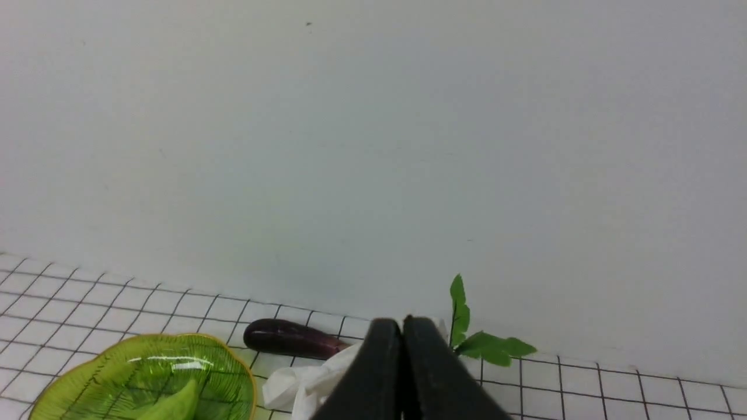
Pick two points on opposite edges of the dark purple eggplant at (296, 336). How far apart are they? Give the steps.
Real span ≈ 4.0 cm
Endpoints: (294, 356), (298, 323)
Span in the image = sqrt((298 - 294)^2 + (356 - 323)^2) = 33 px
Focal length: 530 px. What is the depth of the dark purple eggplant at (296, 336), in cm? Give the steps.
Distance from the camera = focal length * real span / span in the image = 530 * 4.0 / 33 = 64.2 cm
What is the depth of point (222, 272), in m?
0.743
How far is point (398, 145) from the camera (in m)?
0.545
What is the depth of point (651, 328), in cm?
61.9
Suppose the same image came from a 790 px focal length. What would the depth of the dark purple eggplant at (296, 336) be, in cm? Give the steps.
Distance from the camera = focal length * real span / span in the image = 790 * 4.0 / 33 = 95.8 cm
